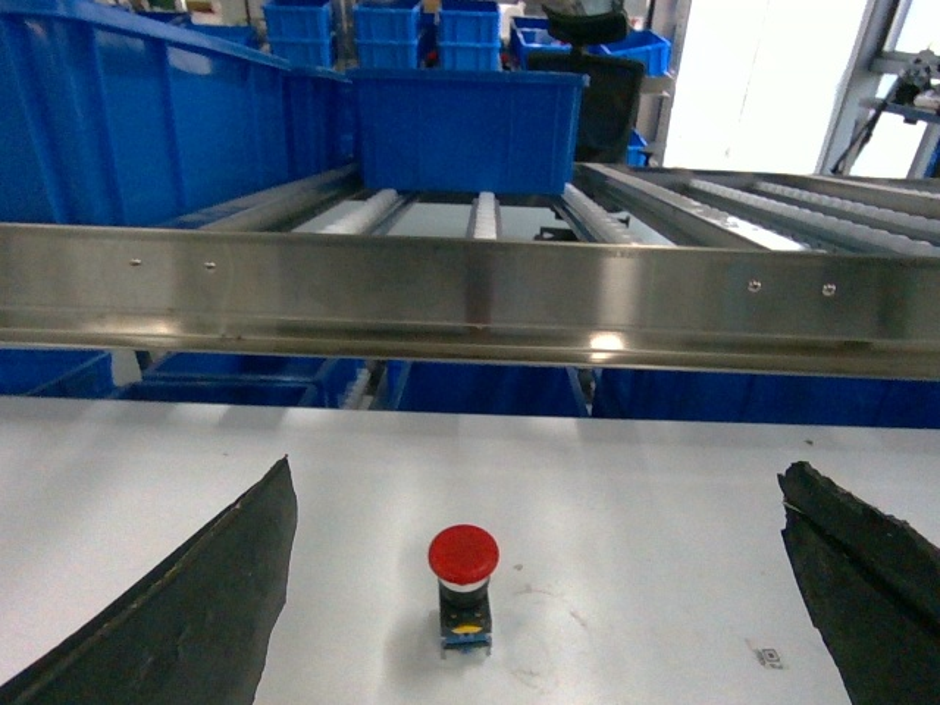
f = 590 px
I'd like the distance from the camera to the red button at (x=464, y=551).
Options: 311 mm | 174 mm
311 mm
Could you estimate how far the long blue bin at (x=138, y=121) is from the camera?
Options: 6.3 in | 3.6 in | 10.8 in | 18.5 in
18.5 in
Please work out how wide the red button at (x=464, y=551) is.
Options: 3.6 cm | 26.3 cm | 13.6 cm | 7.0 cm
3.6 cm
